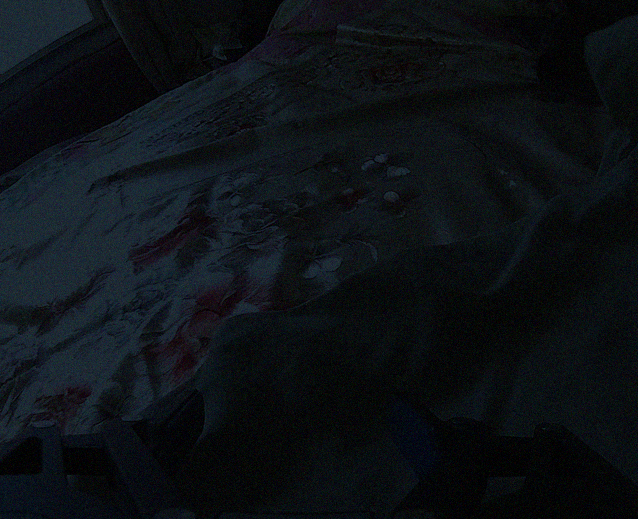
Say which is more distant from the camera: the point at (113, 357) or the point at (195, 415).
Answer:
The point at (113, 357)
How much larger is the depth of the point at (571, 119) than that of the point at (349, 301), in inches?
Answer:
6.2 in
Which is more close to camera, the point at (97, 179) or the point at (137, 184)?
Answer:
The point at (137, 184)
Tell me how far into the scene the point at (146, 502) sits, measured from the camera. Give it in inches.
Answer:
2.3 in
